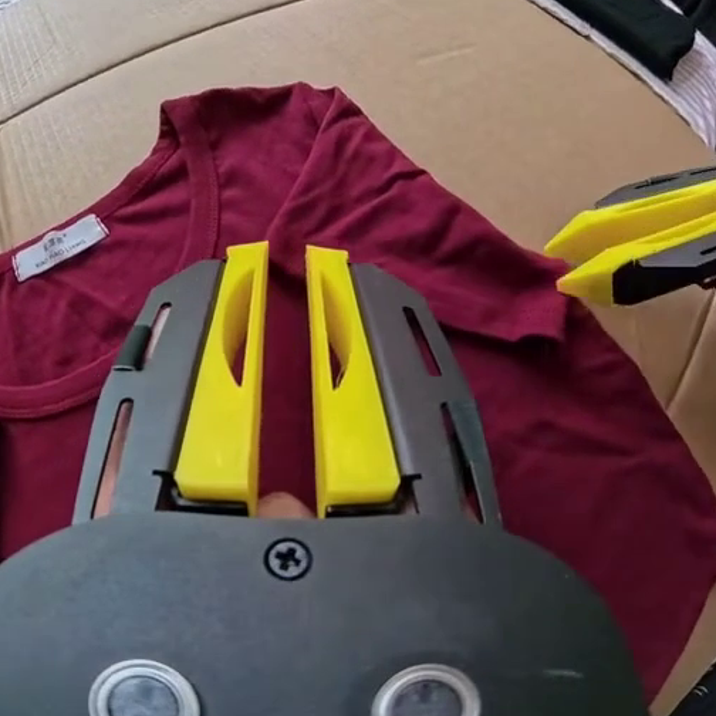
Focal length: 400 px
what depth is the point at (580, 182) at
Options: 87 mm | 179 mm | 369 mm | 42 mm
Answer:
369 mm
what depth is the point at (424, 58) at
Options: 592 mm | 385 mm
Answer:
385 mm
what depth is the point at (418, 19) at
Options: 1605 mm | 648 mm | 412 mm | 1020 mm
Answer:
412 mm
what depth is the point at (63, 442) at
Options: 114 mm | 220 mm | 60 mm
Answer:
220 mm
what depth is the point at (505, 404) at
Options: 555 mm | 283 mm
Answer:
283 mm
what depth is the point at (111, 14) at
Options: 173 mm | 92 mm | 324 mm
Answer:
324 mm
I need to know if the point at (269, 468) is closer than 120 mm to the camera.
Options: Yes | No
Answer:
No
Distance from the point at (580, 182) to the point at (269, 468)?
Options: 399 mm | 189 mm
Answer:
399 mm
